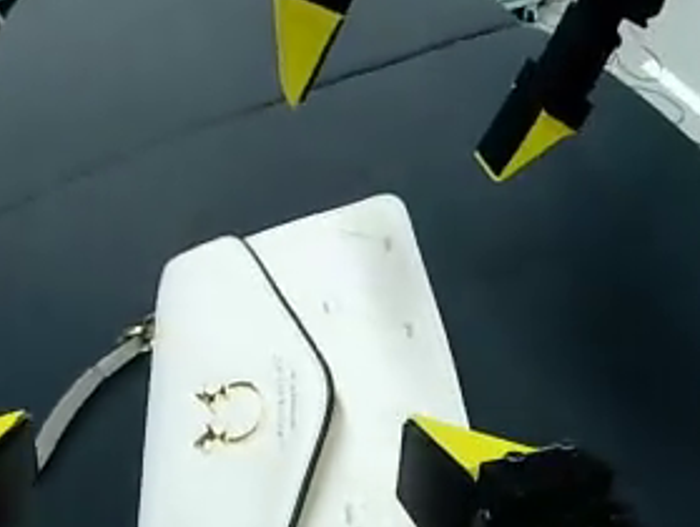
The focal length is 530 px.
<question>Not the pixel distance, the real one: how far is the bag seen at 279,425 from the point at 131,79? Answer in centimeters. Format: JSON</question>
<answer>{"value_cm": 48.5}</answer>
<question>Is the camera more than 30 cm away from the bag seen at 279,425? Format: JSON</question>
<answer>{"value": false}</answer>
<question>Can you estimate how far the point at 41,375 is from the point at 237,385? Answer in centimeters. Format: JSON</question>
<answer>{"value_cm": 17.4}</answer>
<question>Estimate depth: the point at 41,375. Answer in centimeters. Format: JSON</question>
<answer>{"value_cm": 29.7}</answer>
